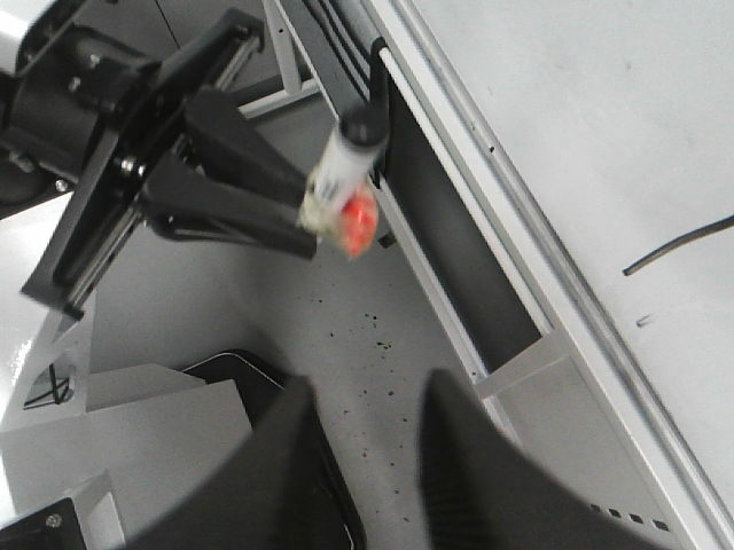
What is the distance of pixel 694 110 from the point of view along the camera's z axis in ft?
0.642

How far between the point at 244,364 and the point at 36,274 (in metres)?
0.861

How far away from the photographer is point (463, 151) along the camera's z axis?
40.8 cm

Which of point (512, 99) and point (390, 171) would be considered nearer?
point (512, 99)

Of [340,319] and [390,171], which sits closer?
[390,171]

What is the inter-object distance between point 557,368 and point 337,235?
0.287 metres

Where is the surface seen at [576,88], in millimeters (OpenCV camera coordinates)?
(92, -78, 253)

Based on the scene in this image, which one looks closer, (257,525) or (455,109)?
(257,525)

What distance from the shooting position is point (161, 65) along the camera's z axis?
8.99 inches

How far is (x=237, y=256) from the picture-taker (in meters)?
1.236

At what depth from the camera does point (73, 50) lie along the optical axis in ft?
0.712

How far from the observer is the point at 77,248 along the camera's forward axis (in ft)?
0.706

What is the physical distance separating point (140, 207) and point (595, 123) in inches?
7.74

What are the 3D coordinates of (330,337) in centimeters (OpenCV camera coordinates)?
(-8.5, 15.6, 117.3)

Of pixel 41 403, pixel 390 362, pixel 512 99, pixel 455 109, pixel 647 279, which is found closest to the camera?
pixel 647 279

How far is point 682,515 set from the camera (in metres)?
0.330

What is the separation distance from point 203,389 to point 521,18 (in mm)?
719

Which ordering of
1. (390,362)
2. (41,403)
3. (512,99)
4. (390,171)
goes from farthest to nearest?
(390,362), (390,171), (41,403), (512,99)

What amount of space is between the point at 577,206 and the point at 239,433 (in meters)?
0.709

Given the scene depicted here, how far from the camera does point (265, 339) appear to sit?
1.172m

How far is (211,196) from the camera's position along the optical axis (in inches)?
8.63

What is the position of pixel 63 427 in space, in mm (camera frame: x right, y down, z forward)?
(-301, 162, 554)

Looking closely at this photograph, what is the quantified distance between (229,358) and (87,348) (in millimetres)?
503
